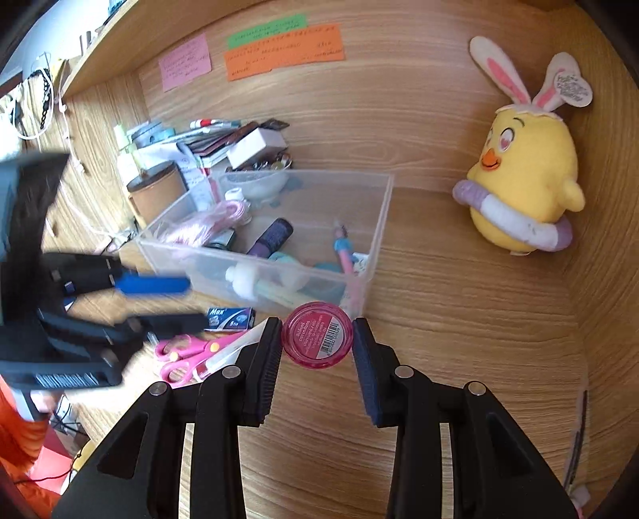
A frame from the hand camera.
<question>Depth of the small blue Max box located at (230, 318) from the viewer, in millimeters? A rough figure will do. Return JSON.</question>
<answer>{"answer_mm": 223}</answer>
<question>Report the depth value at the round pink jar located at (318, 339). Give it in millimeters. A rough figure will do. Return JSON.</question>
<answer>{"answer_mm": 117}</answer>
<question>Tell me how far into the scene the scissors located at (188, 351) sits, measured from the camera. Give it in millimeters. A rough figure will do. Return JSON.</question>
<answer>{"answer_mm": 197}</answer>
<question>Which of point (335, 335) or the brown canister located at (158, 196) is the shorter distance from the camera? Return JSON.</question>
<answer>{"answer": "point (335, 335)"}</answer>
